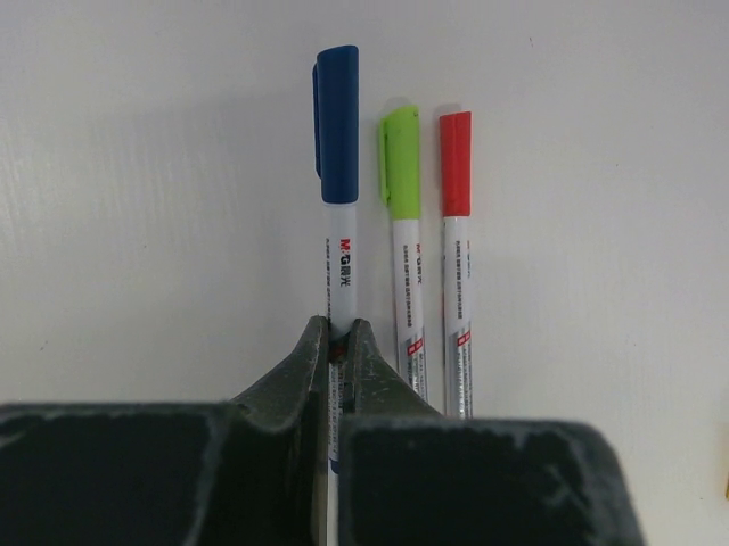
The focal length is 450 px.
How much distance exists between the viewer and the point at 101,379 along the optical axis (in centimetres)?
14.3

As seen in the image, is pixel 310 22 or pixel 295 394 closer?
pixel 295 394

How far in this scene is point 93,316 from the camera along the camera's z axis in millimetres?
142

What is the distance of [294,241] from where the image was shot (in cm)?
16.1

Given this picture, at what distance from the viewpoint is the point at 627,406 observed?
0.218m

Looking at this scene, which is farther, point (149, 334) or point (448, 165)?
point (448, 165)

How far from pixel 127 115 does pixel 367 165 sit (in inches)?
3.23

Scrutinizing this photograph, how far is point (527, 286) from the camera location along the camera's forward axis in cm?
19.5

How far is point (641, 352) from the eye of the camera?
22.0 centimetres

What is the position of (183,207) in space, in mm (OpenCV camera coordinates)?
(-60, -23, 148)

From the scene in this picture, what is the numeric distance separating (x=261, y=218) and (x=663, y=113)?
0.658 ft

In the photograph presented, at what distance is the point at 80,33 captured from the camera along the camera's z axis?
13.6cm

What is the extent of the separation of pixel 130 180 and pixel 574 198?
0.180 metres

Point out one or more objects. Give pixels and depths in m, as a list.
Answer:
- green-capped pen [404, 262]: 0.167 m
- blue-capped pen [338, 228]: 0.134 m
- red-capped pen [456, 273]: 0.175 m
- table [137, 205]: 0.144 m

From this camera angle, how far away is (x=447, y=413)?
182 mm

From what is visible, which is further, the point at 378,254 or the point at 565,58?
the point at 565,58

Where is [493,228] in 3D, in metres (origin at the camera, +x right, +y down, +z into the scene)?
(0.055, -0.020, 0.188)

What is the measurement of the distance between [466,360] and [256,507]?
0.469 feet
